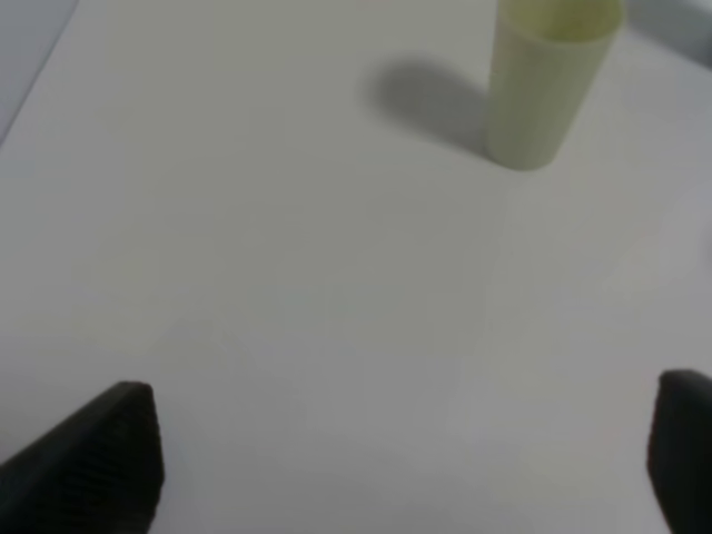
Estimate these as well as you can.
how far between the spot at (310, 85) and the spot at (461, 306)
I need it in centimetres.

18.7 centimetres

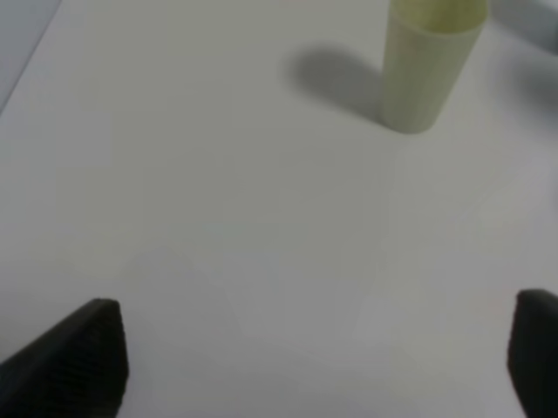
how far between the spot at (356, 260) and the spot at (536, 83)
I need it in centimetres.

23.1 centimetres

